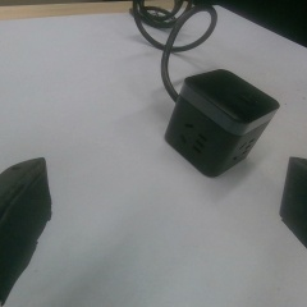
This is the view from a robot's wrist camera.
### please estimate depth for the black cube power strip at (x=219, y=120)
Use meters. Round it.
0.19 meters

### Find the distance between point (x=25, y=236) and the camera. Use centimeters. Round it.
7 centimeters

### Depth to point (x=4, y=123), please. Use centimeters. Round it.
21 centimeters

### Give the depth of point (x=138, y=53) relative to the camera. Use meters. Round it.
0.35 meters

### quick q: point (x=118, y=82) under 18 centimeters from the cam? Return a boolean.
false

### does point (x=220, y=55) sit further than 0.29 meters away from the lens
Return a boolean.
true

